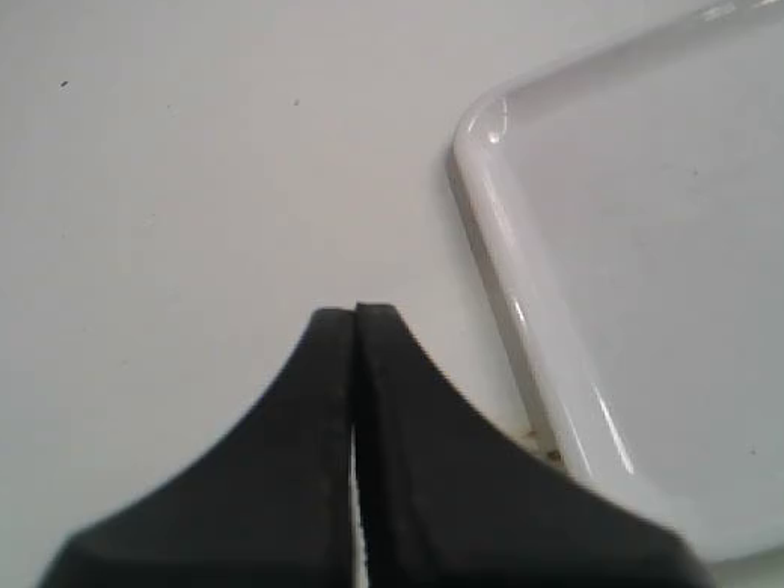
the tray at (x=477, y=136) forward distance from tips along the approach axis - 24.3 centimeters.
the tray at (x=477, y=136) sideways distance from gripper - Right 6.2 centimeters.
